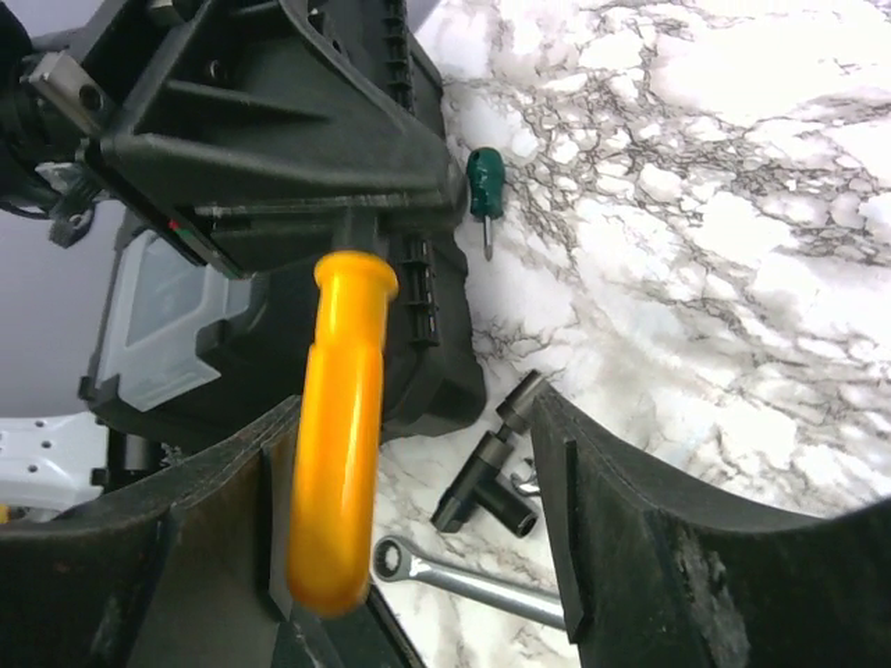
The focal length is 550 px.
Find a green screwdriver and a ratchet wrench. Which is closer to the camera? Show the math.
Green screwdriver: pixel (483, 163), depth ≈ 45.9 cm
Ratchet wrench: pixel (397, 560), depth ≈ 40.7 cm
Compare the depths: 40.7 < 45.9
Answer: ratchet wrench
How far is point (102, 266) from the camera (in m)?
0.623
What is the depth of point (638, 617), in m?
0.074
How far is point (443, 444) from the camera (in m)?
0.422
